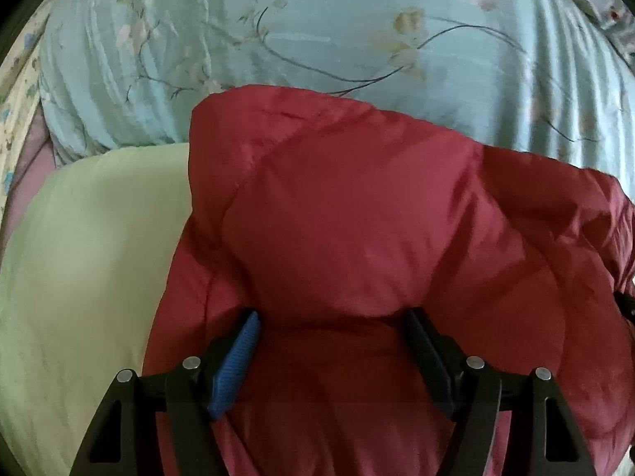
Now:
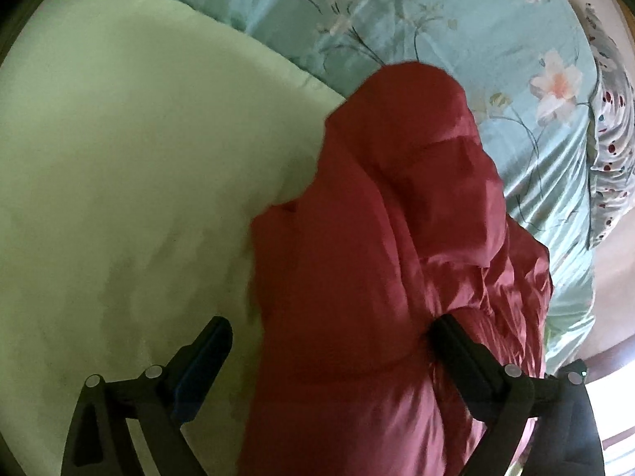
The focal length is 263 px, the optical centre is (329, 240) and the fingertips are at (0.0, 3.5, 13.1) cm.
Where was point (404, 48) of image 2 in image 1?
[268, 63]
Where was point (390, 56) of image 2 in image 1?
[267, 79]
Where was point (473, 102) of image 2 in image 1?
[380, 49]
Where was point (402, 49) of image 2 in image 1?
[267, 65]
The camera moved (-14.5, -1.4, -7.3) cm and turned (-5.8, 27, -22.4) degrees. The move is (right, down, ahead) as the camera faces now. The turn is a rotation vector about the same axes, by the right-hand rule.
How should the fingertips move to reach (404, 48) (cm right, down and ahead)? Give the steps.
In image 1: (268, 63)
Lens distortion: too large to triangulate
Depth by eye ~ 21.6 cm
Right of the camera ~ 8.0 cm
Down from the camera ~ -20.4 cm
From the fingertips = (right, down, depth) - fingertips = (8.0, -20.4, 21.6) - (0.0, 3.5, 13.1) = (8.0, -23.9, 8.5) cm
Between the fingers? no
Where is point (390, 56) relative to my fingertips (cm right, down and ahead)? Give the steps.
In image 1: (267, 79)
Lens distortion: too large to triangulate
Depth by eye ~ 22.6 cm
Right of the camera ~ 6.5 cm
Down from the camera ~ -19.8 cm
From the fingertips = (right, down, depth) - fingertips = (6.5, -19.8, 22.6) - (0.0, 3.5, 13.1) = (6.5, -23.3, 9.5) cm
Between the fingers? no
